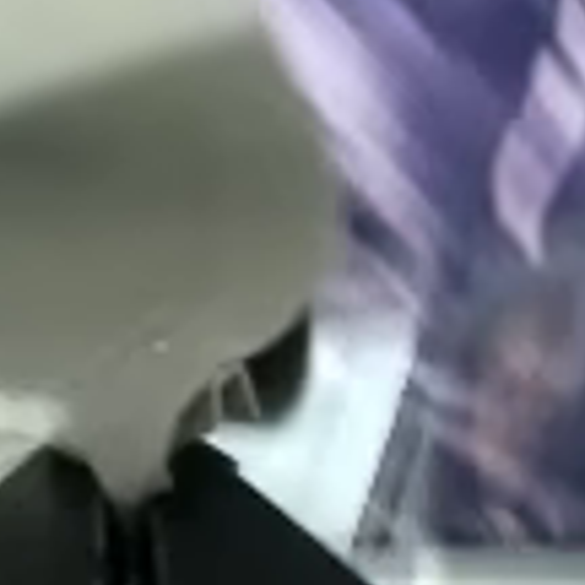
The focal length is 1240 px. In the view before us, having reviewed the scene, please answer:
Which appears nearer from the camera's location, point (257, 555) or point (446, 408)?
point (257, 555)

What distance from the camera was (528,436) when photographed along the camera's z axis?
0.247 metres

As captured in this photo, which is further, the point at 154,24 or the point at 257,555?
the point at 154,24

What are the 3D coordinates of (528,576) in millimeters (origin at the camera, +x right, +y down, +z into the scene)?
(49, 60, 276)

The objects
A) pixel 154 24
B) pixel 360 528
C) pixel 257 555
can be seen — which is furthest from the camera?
pixel 360 528

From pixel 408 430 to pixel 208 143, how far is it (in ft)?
0.274

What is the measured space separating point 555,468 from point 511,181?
0.230 ft

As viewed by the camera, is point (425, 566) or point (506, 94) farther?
point (425, 566)

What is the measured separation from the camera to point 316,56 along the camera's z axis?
0.200 meters

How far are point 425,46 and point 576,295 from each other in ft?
0.179

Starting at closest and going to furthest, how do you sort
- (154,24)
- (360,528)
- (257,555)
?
(257,555)
(154,24)
(360,528)

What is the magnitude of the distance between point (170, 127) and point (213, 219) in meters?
0.019

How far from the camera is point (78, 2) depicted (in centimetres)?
18.5

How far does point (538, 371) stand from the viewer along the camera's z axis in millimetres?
235

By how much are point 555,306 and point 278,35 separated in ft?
0.228

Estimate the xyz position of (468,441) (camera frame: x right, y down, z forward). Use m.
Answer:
(0.034, 0.029, 0.253)

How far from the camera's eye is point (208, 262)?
0.695 feet

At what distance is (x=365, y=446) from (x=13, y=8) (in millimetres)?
119

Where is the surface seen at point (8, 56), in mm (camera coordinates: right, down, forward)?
(-45, -38, 193)

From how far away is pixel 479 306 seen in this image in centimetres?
22.8

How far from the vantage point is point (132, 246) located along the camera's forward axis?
211mm

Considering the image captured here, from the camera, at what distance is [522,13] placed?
0.614 feet

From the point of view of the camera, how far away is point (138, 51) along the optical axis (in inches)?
7.44
